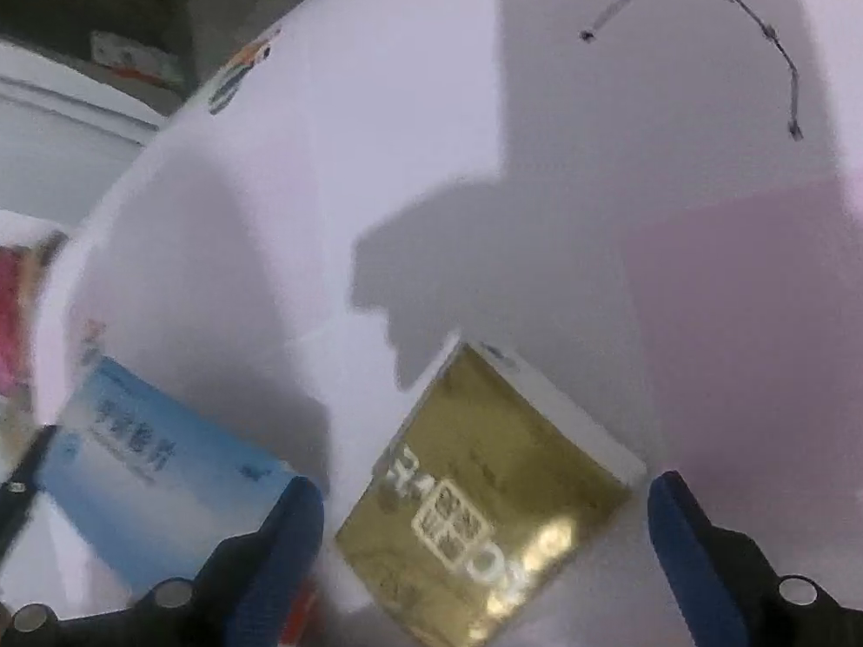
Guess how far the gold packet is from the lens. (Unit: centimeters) 10.2 cm
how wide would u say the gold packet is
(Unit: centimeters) 4.4 cm
